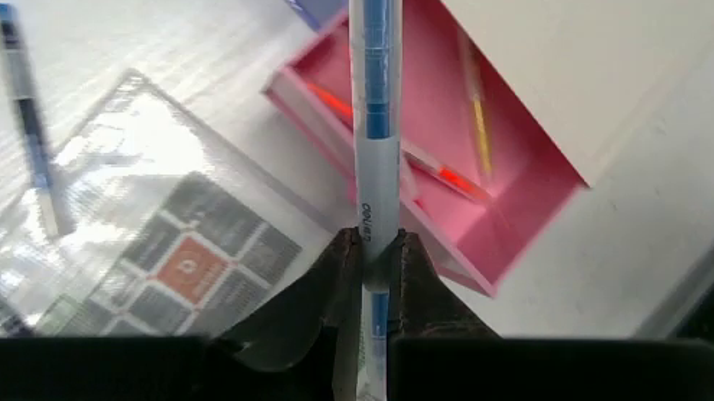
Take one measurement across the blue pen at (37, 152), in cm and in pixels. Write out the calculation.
True span ~ 14.2 cm
Opposite edges: (0, 2), (58, 235)
Span in pixels = sqrt((58 - 0)**2 + (235 - 2)**2) = 240 px
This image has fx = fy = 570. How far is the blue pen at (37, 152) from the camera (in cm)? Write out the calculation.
Distance from the camera = focal length * true span / span in pixels = 570 * 14.2 / 240 = 33.7 cm
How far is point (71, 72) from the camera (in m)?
0.349
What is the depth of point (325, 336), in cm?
8.3
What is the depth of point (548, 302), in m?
0.474
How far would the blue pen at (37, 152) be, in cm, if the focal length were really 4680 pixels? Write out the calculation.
Distance from the camera = focal length * true span / span in pixels = 4680 * 14.2 / 240 = 276.9 cm
